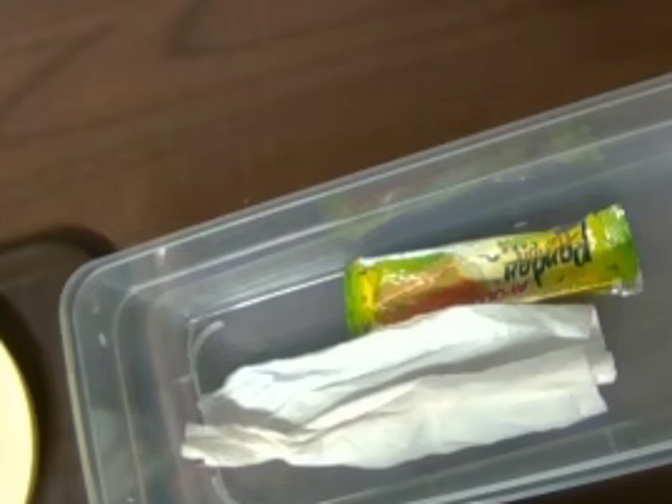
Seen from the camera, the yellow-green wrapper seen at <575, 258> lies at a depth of 36.4 centimetres.
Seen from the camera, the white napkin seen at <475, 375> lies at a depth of 35.9 centimetres.
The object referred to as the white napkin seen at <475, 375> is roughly 19.5 centimetres long.
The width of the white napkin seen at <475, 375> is 6.2 centimetres.
